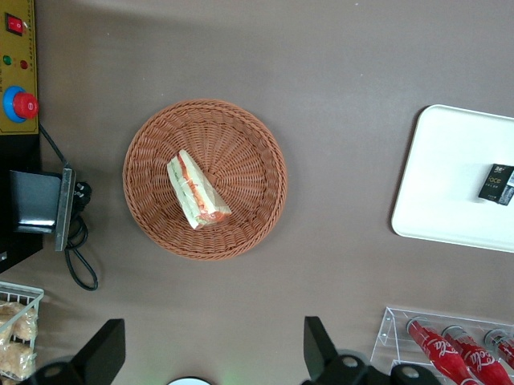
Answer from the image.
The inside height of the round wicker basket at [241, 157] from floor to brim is 42 millimetres.
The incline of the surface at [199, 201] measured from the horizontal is 40°.
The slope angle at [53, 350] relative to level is 0°.
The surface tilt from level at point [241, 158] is 1°.
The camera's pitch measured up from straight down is 11°.
